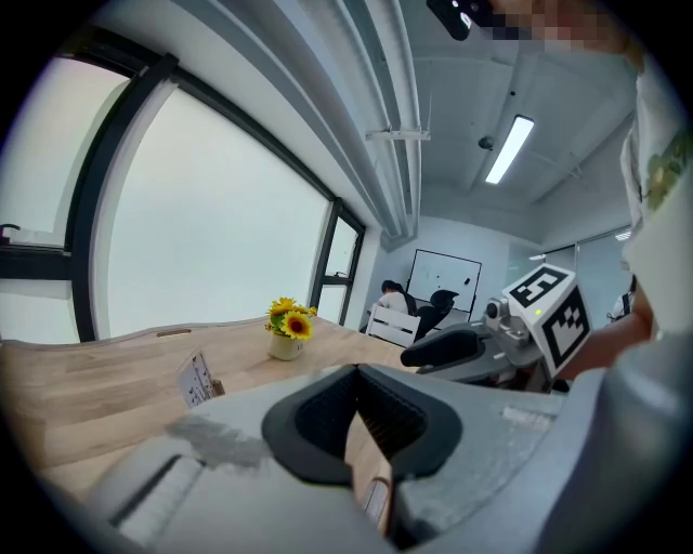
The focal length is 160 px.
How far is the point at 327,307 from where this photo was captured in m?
2.11

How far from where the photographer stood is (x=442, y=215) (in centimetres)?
279.1

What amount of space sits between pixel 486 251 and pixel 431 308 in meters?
2.36

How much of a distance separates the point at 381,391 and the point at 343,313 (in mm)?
2511

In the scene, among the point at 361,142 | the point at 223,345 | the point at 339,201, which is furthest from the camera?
the point at 339,201

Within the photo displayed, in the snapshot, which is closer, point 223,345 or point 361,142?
point 223,345

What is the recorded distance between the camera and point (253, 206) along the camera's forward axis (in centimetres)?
90.3

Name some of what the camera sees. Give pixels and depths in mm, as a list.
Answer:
- white wall-mounted whiteboard (446, 269): 2546 mm

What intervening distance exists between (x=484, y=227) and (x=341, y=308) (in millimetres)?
3038

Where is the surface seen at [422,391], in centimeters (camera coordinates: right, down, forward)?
(3.4, 5.3, 6.3)

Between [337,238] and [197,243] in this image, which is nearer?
[197,243]

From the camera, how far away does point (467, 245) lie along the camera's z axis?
8.524ft

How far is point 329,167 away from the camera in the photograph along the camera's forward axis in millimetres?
1077

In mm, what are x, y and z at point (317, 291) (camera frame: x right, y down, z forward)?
(-321, 142, 1664)

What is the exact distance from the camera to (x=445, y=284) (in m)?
2.54

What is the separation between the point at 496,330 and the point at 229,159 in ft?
3.96

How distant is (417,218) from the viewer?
212.1 cm

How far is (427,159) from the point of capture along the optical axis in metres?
2.23
